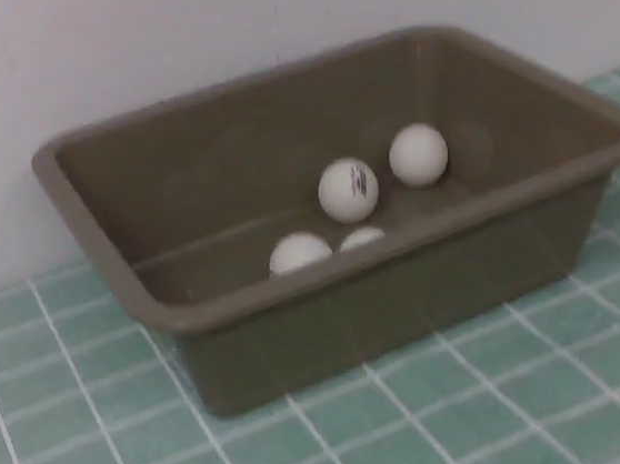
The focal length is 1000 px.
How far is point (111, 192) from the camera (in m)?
0.616
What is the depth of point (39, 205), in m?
0.619
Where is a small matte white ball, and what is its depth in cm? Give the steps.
Position in the image: (420, 148)
Edge pixels: (418, 123), (418, 187)
Size in the image = 187 - 123 = 64 px
Actual size ≈ 4.2 cm
Distance from the camera = focal length · actual size / size in the image = 1000 · 4.2 / 64 = 65.6 cm
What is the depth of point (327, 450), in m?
0.502
